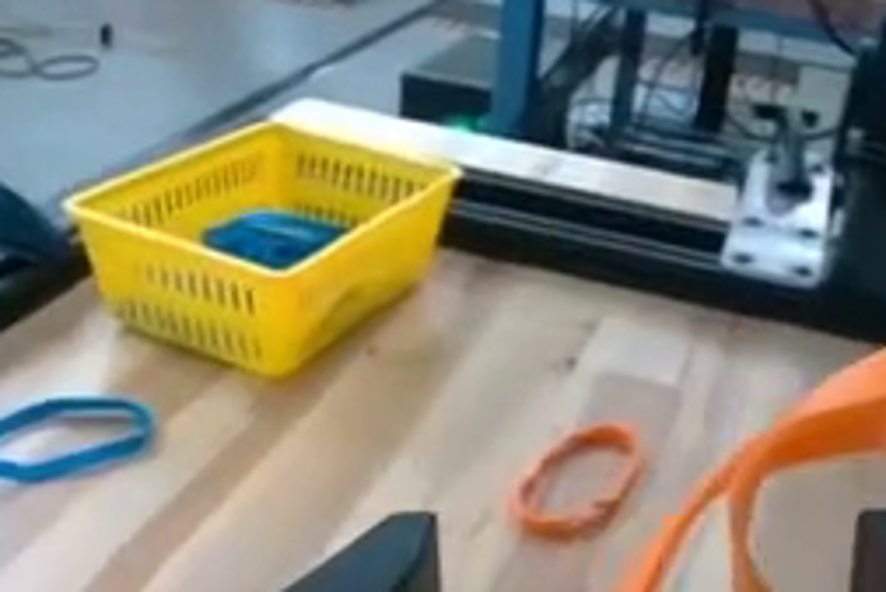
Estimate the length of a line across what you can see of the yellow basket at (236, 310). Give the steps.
Real size ~ 15.4 cm
Opposite edges: (68, 201), (412, 283)
Size in the image = sqrt((412 - 68)**2 + (283 - 201)**2) = 354 px
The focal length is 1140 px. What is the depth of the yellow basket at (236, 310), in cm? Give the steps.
Depth = focal length * real size / size in the image = 1140 * 15.4 / 354 = 49.6 cm
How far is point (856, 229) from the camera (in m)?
0.556
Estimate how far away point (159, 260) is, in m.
0.456
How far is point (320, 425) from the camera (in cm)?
44.7
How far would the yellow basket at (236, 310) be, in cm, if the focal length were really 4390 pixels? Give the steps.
Depth = focal length * real size / size in the image = 4390 * 15.4 / 354 = 191.0 cm
